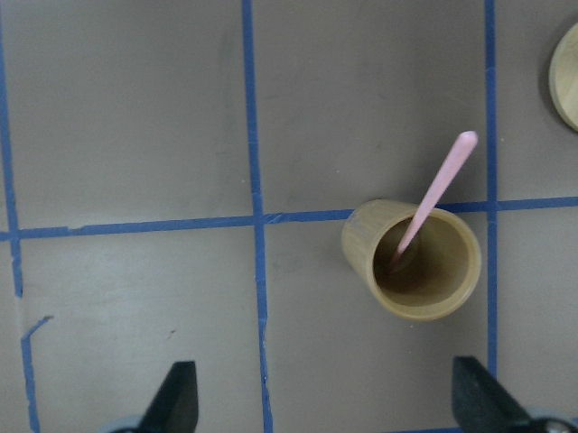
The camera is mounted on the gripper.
Query: Consider two claims. First: the cup at (434, 277) is farther from the lens than the pale-pink chopstick at (466, 140). Second: the pale-pink chopstick at (466, 140) is farther from the lens than the cup at (434, 277). Which one is correct, the second claim or the first claim?
Result: the first claim
Query: Trimming the image from the top edge downward, which of the pale-pink chopstick at (466, 140) or the cup at (434, 277) stays visible longer?
Result: the cup
